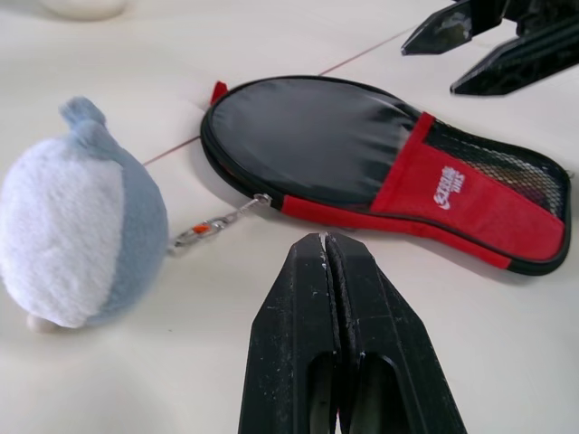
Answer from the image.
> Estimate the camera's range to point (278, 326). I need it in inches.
~2.6 inches.
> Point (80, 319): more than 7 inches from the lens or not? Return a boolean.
False
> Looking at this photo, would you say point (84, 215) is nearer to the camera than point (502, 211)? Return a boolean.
True
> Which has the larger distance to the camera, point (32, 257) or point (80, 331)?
Point (80, 331).
